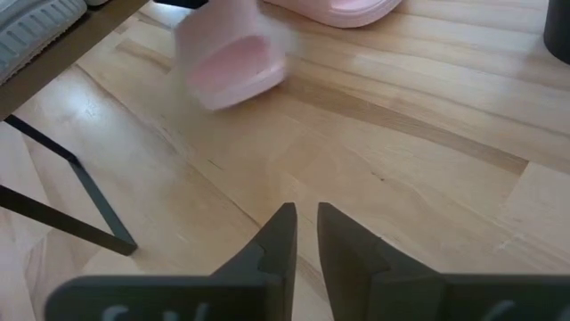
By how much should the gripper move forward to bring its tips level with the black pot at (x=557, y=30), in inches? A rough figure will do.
5

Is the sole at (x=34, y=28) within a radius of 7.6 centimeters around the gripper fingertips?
No.

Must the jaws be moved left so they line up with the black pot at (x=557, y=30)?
No.

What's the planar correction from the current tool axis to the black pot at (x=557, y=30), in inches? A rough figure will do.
right by 7; up by 3

